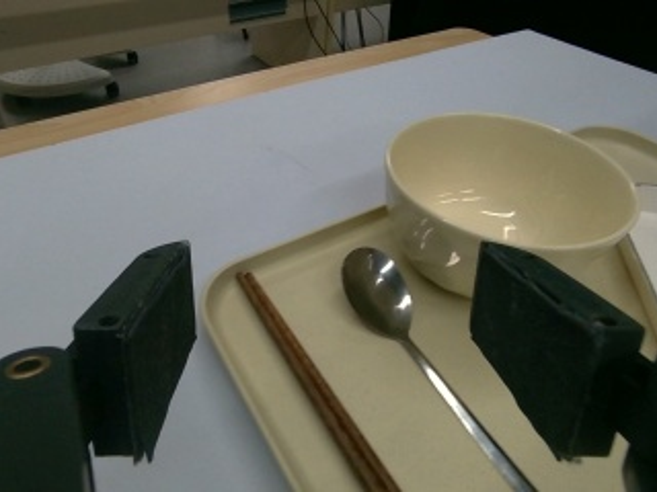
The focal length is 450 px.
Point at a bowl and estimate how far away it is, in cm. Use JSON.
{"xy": [497, 179], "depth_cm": 28.3}
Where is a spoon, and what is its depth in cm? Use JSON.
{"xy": [376, 290], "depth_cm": 22.4}
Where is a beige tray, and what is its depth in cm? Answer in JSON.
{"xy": [430, 456], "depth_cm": 18.4}
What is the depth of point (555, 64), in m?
0.502
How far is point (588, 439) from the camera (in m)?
0.071
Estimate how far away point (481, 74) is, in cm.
47.6
